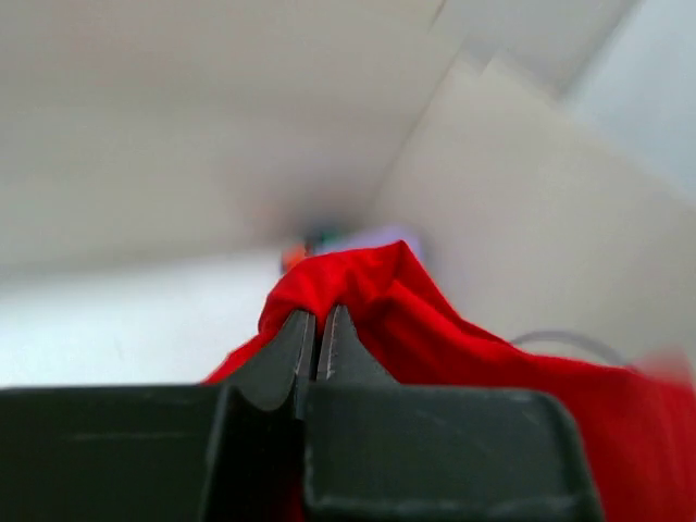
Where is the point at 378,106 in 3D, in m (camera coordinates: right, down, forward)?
(0.076, -0.310, 0.828)

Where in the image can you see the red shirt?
(435, 327)

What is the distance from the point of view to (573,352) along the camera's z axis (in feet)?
2.54

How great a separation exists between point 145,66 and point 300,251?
0.57 meters

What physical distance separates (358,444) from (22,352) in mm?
748

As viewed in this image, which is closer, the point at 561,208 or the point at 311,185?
the point at 561,208

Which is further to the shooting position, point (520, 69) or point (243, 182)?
point (520, 69)

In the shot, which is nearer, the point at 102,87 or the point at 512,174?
the point at 102,87

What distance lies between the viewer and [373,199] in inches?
41.61

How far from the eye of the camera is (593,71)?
4.020 ft

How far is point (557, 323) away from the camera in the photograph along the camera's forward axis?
78.8 centimetres

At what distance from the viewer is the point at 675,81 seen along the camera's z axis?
42.89 inches

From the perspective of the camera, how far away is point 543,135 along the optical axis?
2.500 feet

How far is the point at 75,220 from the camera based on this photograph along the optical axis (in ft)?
2.10

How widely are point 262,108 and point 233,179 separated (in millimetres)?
142

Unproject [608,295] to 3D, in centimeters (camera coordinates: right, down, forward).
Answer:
(45.7, 5.1, 72.0)

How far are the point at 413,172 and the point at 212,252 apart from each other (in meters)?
0.48

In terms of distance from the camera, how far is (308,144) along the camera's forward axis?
797 mm
